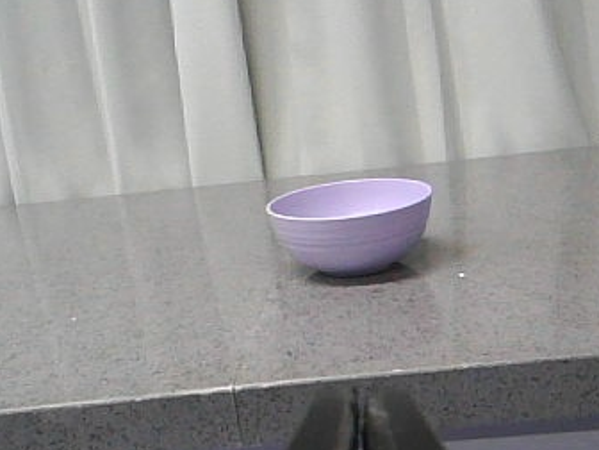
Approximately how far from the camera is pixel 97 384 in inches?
22.02

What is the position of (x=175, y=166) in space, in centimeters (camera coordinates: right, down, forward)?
(-16.1, -7.5, 116.8)

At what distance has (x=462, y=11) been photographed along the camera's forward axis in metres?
1.10

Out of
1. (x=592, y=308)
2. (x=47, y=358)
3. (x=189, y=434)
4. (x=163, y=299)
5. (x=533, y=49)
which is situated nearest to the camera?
(x=189, y=434)

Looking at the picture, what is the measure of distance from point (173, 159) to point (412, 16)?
357 mm

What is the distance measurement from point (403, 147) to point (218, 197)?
248mm

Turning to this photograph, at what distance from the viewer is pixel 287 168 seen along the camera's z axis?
1.16 meters

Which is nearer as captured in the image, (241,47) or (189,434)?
(189,434)

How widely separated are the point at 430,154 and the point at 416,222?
0.48 metres

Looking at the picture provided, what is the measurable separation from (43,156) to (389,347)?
75.3cm

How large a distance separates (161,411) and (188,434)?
2.1 cm

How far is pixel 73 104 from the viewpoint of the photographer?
116.7cm

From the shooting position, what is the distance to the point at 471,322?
572mm

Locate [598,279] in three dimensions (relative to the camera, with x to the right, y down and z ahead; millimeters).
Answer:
(213, 39, 617)

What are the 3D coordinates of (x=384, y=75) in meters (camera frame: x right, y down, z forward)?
(0.107, -0.189, 1.117)

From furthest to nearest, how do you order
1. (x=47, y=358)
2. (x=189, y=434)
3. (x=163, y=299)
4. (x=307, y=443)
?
(x=163, y=299) → (x=47, y=358) → (x=189, y=434) → (x=307, y=443)

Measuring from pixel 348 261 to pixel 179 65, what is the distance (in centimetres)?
54.4

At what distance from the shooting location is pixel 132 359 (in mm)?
592

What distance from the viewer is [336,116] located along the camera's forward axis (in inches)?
44.81

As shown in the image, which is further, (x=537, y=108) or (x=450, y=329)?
(x=537, y=108)

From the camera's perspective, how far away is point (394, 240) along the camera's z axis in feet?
2.18

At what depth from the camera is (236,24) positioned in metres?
1.10

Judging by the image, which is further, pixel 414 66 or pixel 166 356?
pixel 414 66
